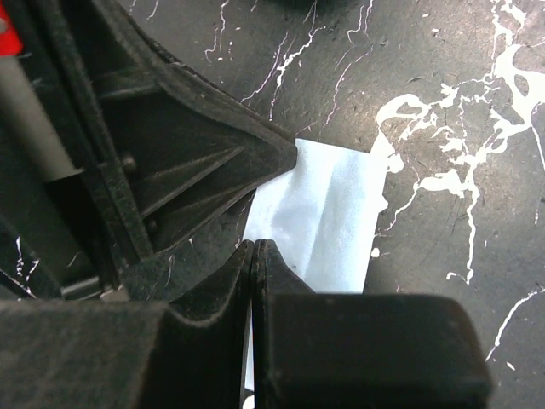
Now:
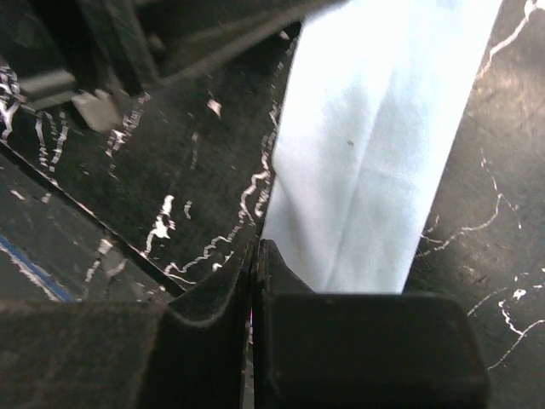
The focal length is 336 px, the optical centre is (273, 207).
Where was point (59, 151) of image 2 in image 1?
[37, 262]
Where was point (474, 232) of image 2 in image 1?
hidden
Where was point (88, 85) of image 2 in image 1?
[110, 280]
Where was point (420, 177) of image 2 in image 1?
hidden
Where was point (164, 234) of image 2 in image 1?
hidden
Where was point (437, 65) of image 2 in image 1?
[359, 219]
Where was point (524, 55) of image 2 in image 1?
[416, 218]
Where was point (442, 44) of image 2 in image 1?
[361, 205]
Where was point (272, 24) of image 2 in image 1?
[239, 197]
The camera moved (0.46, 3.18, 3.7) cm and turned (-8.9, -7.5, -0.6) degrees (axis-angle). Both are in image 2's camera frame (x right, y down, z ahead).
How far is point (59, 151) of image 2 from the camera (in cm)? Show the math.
Same point in image 1: (37, 262)
Lens distortion: small
With the camera's turn undone = (37, 262) rotated by (8.9, 7.5, 0.6) degrees = (100, 205)
Parallax in y = 205 - 151 = 54 px
Pixels from centre = 205 - 207 = -2 px
Depth = (focal length * move down - pixels from centre * move ahead) / parallax = (336 * 3.18 - (-2) * 3.7) / 54 = (1068.48 - (-7.4)) / 54 = 1075.88 / 54 = 19.9 cm
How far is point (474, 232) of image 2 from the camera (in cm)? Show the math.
Same point in image 1: hidden, so can't triangulate
Depth ≈ 12.7 cm
